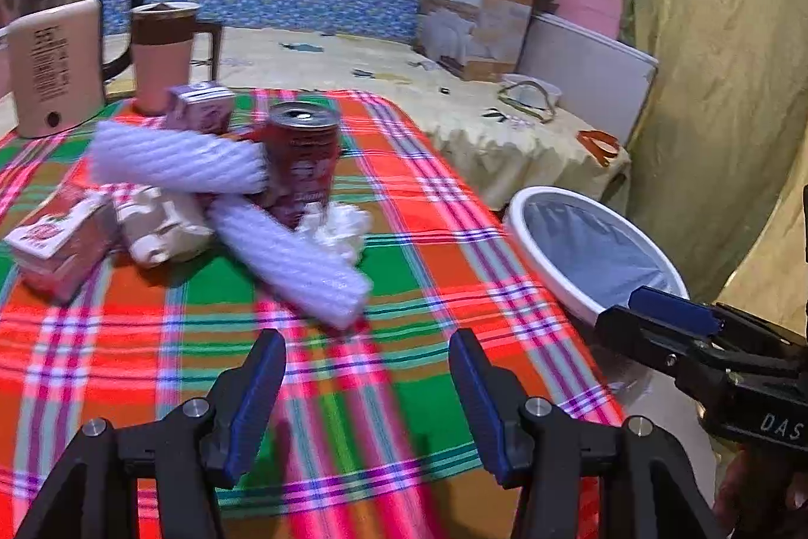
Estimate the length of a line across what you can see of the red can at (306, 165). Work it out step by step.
Real span ≈ 4.2 cm
Edge pixels: (268, 165), (335, 165)
Span in pixels = 335 − 268 = 67 px
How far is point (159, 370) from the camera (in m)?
0.153
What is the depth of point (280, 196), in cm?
22.7
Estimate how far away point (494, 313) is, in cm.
23.4
